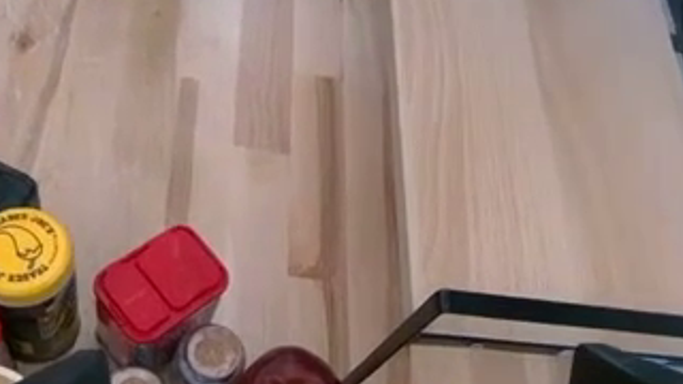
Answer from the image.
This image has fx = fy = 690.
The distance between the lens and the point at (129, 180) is 18.7 inches.
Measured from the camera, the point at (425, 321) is 11.8 inches away.
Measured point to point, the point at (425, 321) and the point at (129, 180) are 10.4 inches apart.
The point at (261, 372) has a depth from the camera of 14.6 inches.
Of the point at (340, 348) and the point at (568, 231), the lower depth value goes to the point at (568, 231).
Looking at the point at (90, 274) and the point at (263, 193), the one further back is the point at (263, 193).
